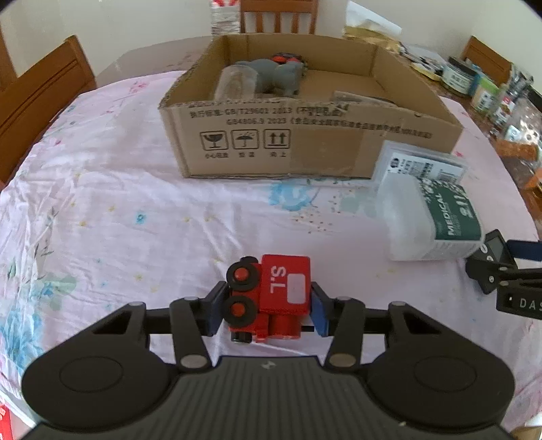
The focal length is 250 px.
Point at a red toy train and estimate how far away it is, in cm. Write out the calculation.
Pixel: (268, 303)
Edge pixels: (265, 339), (267, 254)
Size in the image = sqrt((267 - 265)**2 + (339 - 254)**2) = 85 px
True size ~ 4.7 cm
Distance = focal length * true size / size in the image = 250 * 4.7 / 85 = 13.8 cm
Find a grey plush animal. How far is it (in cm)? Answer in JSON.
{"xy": [273, 75], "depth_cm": 24.7}
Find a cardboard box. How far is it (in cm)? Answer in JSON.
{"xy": [307, 135], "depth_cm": 17.7}
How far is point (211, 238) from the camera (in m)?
0.185
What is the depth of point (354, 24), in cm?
39.1
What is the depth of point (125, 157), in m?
0.233
